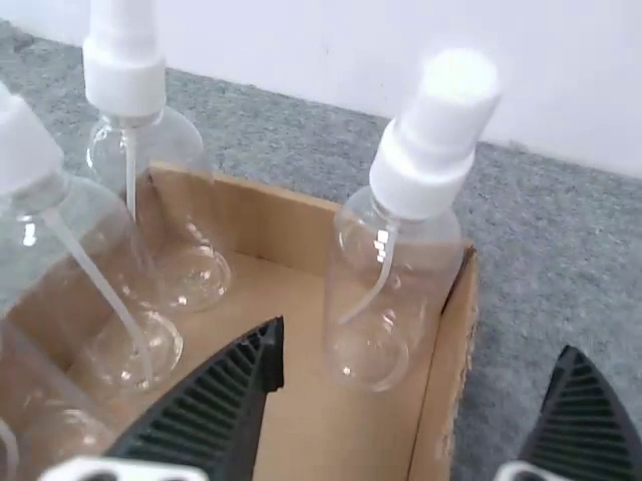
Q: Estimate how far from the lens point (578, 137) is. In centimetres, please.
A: Roughly 35.5 centimetres
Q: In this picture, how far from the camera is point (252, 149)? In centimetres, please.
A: Roughly 34.7 centimetres
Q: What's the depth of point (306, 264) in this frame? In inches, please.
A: Roughly 10.0 inches
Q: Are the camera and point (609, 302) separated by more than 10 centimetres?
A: Yes
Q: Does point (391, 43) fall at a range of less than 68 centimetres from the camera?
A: Yes
